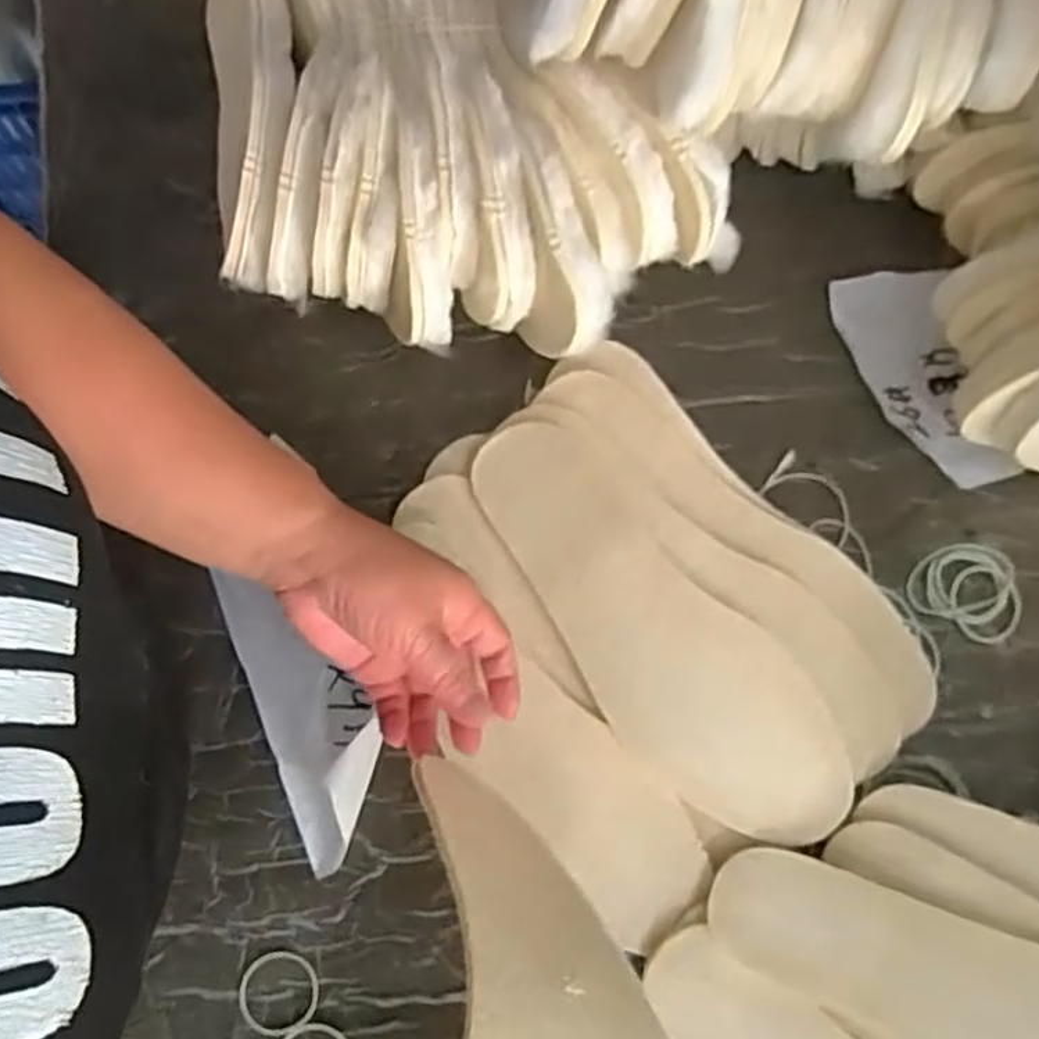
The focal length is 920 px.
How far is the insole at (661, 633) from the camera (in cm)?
50.7
